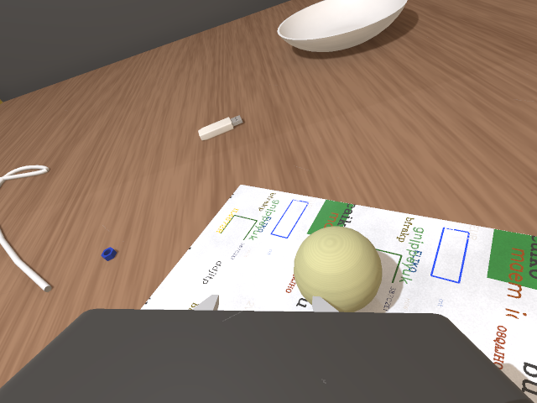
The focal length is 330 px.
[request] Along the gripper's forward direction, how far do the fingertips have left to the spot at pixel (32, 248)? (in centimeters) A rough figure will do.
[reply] 16 centimeters
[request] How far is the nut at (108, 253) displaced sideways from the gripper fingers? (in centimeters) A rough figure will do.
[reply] Left by 13 centimeters
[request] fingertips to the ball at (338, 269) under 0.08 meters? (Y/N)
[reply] Y
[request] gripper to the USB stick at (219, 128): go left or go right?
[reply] Left
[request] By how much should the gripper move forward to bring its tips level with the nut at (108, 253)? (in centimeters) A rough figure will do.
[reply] 13 centimeters
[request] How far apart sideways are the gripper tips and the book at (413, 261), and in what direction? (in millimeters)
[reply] Right by 80 millimeters
